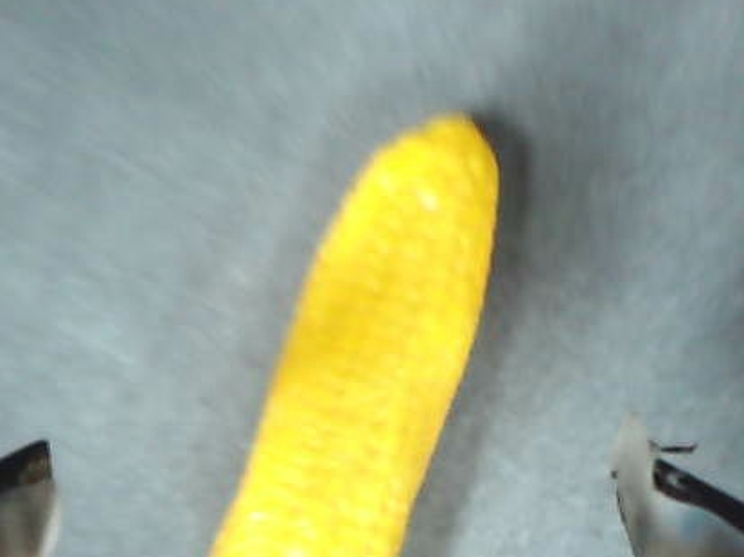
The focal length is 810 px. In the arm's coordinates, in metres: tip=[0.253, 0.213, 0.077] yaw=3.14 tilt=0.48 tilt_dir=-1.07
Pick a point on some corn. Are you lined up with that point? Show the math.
Corn: at (304, 554)
Where the gripper would land: (380, 443)
Offset right in the image ≈ -0.014 m
Offset up in the image ≈ -0.022 m
Image right, in the arm's axes = (cos(yaw), sin(yaw)) = (cos(3.14), sin(3.14)) = (-1.000, 0.002)
Image up, in the arm's axes = (-sin(yaw), cos(yaw)) = (-0.002, -1.000)
Move = offset right × image right + offset up × image up = -0.014 × (-1.000, 0.002) + (-0.022) × (-0.002, -1.000) = (0.014, 0.022) m
Goal = tip + move = (0.253, 0.213) + (0.014, 0.022) = (0.267, 0.235) m
Length of the move = √(0.014² + 0.022²) = 0.026 m
Lined up (within 0.02 m)? 0.026 ≥ 0.02, so no
